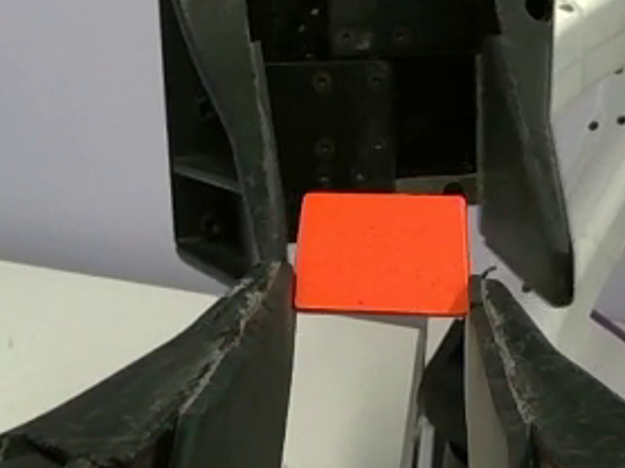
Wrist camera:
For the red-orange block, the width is 1 inch.
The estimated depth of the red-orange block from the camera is 6 inches.
